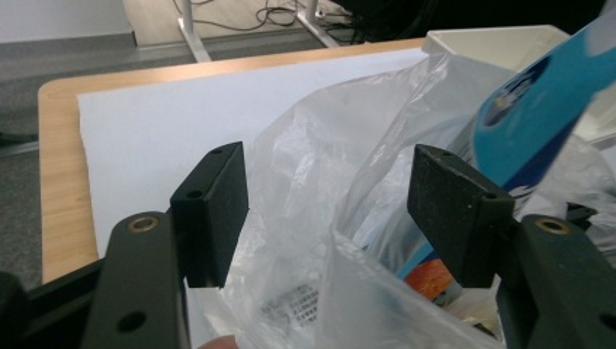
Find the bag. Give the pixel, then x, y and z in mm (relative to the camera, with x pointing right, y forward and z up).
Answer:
(304, 218), at (-2, 288, -41)

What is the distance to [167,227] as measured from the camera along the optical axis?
71 mm

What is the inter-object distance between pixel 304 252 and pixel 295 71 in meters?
0.287

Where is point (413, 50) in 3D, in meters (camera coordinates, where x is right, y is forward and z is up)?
(0.198, 0.579, 0.229)

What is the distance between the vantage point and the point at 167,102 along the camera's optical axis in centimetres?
37.0

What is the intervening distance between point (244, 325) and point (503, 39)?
57.4cm

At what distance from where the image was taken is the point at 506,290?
0.243 feet

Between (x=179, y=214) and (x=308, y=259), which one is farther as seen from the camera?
(x=308, y=259)

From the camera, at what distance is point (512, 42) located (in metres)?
0.530

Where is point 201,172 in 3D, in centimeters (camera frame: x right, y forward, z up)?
(-3.0, 8.9, 0.0)

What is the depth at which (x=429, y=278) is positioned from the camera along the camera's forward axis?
0.618 feet

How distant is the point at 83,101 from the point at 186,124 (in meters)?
0.119

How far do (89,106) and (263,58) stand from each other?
0.247 metres

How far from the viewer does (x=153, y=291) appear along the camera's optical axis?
5.5 centimetres

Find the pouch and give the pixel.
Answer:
[538, 117]

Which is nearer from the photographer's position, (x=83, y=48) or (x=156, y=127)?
(x=156, y=127)

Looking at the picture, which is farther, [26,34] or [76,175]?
[26,34]

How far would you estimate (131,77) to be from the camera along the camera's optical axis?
41.0 centimetres

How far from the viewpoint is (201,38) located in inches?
65.75

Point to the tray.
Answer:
(500, 39)
